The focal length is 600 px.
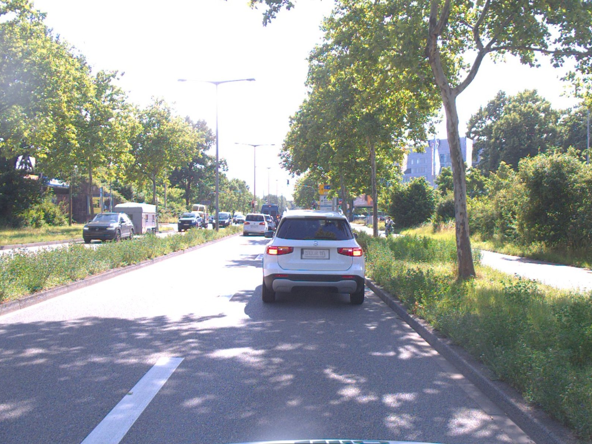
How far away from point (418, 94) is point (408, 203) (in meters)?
43.6

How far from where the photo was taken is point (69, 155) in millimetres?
39051

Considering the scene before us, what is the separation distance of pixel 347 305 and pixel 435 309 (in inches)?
83.1

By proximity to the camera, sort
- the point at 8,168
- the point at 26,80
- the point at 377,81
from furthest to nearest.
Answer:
the point at 8,168
the point at 26,80
the point at 377,81

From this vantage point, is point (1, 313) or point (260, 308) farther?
point (260, 308)

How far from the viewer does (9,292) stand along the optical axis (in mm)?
9506

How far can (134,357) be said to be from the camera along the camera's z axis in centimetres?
648

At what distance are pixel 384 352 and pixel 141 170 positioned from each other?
5590cm

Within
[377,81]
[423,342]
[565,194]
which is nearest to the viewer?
[423,342]

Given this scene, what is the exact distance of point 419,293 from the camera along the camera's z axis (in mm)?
8846

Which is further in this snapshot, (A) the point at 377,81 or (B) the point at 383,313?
(A) the point at 377,81

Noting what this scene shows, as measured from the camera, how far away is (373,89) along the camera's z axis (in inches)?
672

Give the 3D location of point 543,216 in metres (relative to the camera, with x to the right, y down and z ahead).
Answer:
(10.03, -0.22, 23.96)

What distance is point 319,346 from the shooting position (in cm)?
717

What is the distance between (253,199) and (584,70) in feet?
203

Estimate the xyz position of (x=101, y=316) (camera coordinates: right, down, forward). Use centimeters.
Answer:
(-289, 135, 896)

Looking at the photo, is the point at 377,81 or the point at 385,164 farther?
the point at 385,164

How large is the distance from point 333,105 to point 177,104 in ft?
126

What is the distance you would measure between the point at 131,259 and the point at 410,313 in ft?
31.5

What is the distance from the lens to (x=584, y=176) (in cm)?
2036

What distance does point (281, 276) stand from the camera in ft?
32.5

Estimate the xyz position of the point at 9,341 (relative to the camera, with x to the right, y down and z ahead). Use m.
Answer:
(-3.39, 1.35, 7.16)

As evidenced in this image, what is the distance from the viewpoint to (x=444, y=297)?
33.6 ft
